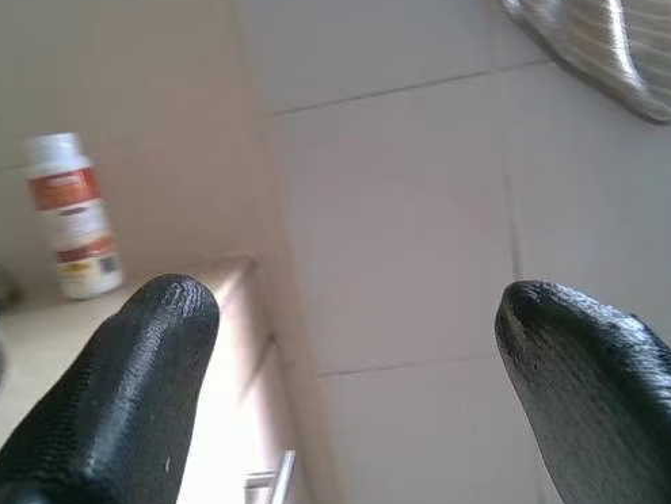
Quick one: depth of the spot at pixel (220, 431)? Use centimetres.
38.2 cm.
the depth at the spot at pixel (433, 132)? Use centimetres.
47.4 cm.
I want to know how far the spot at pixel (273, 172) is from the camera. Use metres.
0.498 m.
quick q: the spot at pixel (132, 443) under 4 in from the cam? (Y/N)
Y.
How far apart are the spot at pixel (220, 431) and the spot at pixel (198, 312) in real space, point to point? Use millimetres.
317 mm.
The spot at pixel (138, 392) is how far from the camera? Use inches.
2.6 in.
